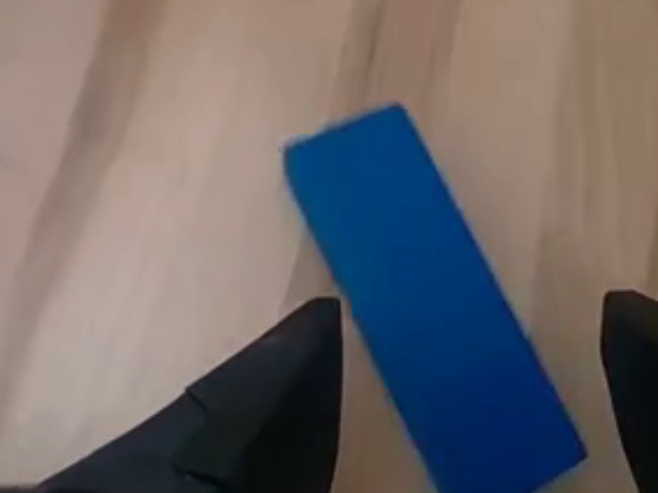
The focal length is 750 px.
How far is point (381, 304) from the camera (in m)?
0.127
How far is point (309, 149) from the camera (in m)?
0.134
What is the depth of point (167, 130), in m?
0.143
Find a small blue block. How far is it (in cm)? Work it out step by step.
Pixel: (459, 364)
Edges: (366, 342), (495, 278)
Size in the image = √((495 − 366)² + (342 − 278)²) = 144 px
Physical size ≈ 2.5 cm
Distance from the camera = focal length × physical size ÷ size in the image = 750 × 2.5 ÷ 144 = 13.0 cm
